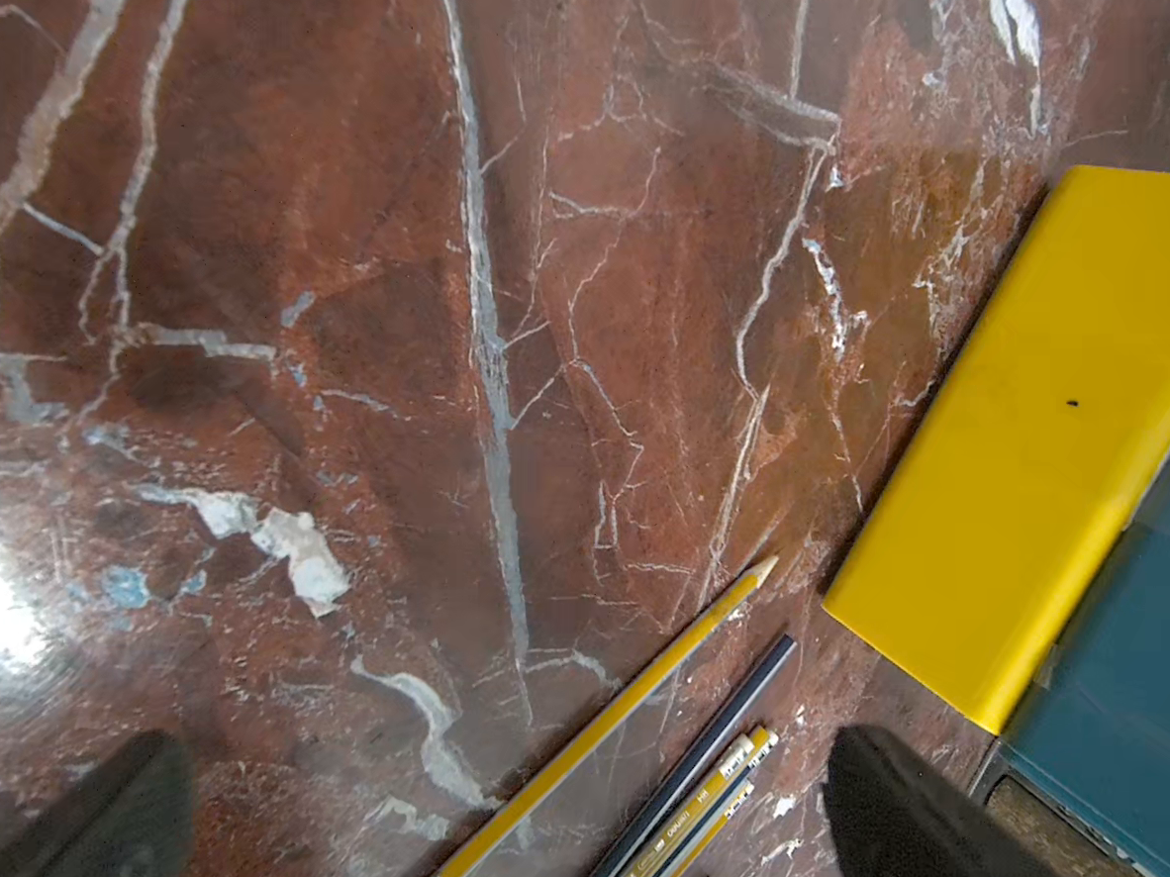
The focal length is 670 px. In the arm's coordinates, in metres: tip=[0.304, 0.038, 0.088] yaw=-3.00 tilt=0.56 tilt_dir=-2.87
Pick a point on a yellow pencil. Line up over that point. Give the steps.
Yellow pencil: pixel (515, 812)
Spot straight below the gripper: (331, 501)
Offset right in the picture ≈ 0.048 m
Offset up in the picture ≈ -0.131 m
Picture right, in the arm's axes = (cos(yaw), sin(yaw)) = (cos(-3.00), sin(-3.00)) = (-0.990, -0.141)
Picture up, in the arm's axes = (-sin(yaw), cos(yaw)) = (0.141, -0.990)
Move = offset right × picture right + offset up × picture up = 0.048 × (-0.990, -0.141) + (-0.131) × (0.141, -0.990) = (-0.066, 0.123) m
Goal = tip + move = (0.304, 0.038) + (-0.066, 0.123) = (0.238, 0.161) m
Distance to move = √((-0.066)² + 0.123²) = 0.140 m
Lined up to begin with (within 0.02 m)? 0.140 ≥ 0.02, so no
